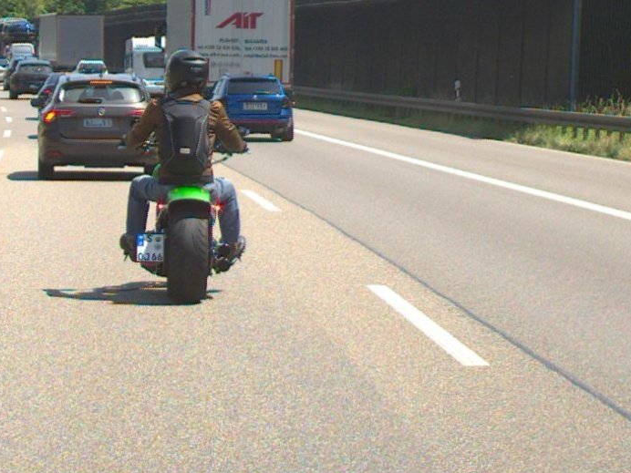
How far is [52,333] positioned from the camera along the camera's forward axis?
60.2 ft

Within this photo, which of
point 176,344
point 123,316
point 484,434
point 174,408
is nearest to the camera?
point 484,434

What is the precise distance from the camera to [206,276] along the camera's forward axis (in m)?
19.5

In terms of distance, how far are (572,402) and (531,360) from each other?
7.36ft

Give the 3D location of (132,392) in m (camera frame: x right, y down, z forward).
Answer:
(-0.88, 0.75, 15.09)

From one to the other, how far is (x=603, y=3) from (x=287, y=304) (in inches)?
2078

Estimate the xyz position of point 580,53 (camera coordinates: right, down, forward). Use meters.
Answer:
(6.37, -4.40, 75.47)

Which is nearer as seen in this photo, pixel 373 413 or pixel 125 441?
pixel 125 441

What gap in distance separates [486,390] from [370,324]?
3946 mm

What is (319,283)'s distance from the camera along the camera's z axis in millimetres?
23044

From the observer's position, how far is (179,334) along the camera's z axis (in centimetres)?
1851

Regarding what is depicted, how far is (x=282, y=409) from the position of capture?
47.3ft

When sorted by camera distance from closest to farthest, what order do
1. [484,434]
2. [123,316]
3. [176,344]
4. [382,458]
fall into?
[382,458] → [484,434] → [176,344] → [123,316]

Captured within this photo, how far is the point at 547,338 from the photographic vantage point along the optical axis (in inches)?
728

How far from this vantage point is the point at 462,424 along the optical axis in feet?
45.7

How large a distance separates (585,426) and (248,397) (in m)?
1.81

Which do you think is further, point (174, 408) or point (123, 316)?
point (123, 316)

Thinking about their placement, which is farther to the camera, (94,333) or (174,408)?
(94,333)

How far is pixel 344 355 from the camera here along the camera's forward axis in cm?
1710

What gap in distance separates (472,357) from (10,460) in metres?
5.18

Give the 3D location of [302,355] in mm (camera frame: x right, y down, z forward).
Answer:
(-73, 651, 17226)

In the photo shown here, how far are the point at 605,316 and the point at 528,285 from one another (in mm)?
3052

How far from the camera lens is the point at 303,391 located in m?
15.2
